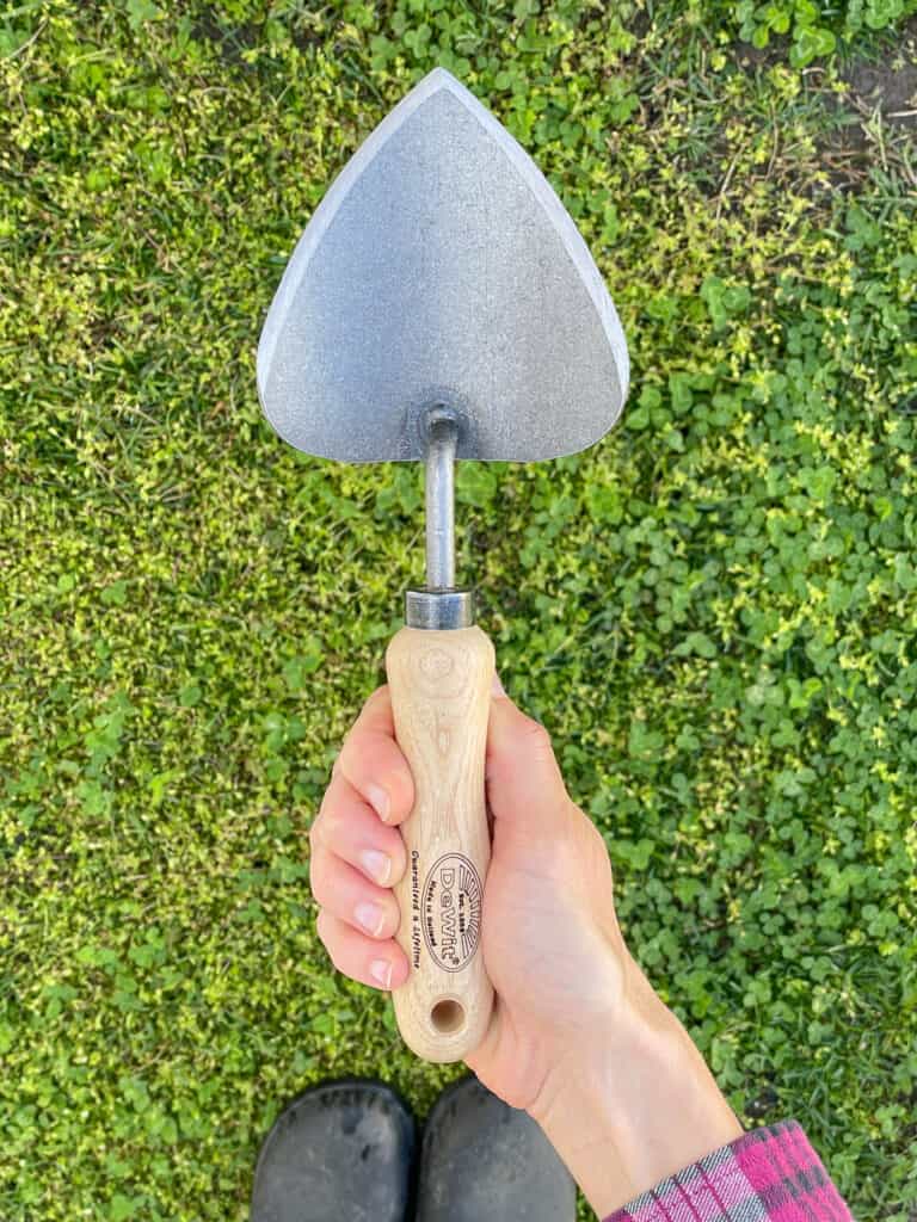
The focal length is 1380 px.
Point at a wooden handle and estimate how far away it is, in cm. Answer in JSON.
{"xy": [444, 833], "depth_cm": 38.6}
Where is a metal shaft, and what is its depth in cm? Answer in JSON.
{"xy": [441, 498], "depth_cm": 39.5}
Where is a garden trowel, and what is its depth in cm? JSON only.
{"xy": [442, 384], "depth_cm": 40.0}
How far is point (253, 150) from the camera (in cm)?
50.0
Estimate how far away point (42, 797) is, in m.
0.519
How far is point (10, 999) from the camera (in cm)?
52.0
